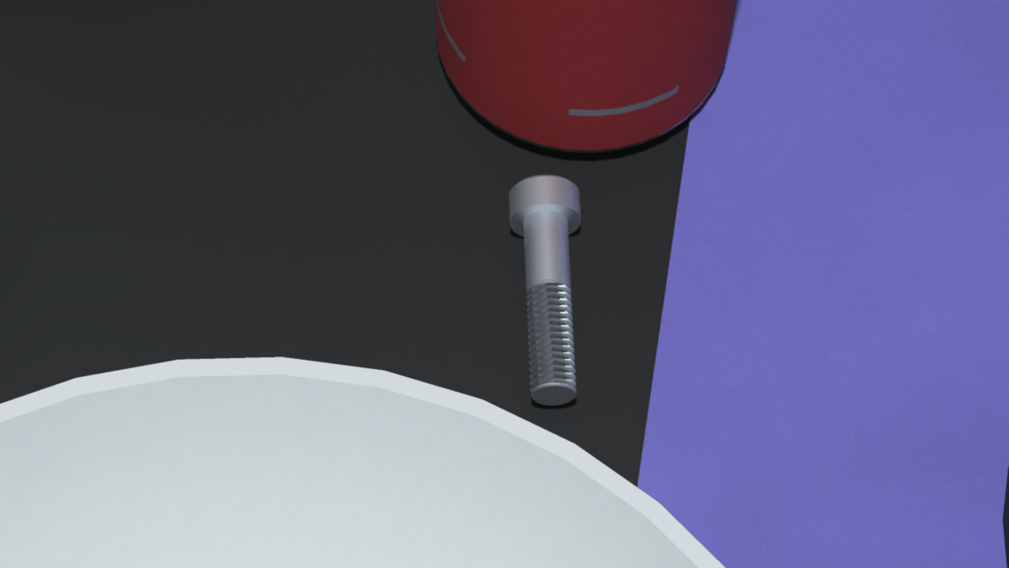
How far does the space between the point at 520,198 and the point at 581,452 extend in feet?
0.251

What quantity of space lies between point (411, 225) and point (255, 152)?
0.032 metres

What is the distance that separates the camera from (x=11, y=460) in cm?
46.0

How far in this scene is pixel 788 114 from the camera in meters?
0.541

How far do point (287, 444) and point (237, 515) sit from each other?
0.015 meters

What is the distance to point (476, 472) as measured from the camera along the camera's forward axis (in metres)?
0.463

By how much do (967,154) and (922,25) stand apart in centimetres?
2.8

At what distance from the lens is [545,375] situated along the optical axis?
0.504 metres

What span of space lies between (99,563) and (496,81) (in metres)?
0.112

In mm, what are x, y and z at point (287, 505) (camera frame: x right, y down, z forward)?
(-34, 35, 472)

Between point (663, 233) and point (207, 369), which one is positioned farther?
point (663, 233)

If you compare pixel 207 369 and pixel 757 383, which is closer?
pixel 207 369

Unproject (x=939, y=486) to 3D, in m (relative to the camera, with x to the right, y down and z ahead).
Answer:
(0.073, 0.034, 0.505)

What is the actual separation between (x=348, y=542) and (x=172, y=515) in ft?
0.091

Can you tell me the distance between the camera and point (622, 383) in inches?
20.24

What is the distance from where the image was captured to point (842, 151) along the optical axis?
53.7cm

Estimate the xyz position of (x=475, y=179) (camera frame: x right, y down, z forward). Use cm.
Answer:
(-0.5, -1.8, 53.4)

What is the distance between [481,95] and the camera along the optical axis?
1.733ft

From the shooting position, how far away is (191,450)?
1.533 feet

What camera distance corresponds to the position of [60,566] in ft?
1.539

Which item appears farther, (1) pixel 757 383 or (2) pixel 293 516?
(1) pixel 757 383
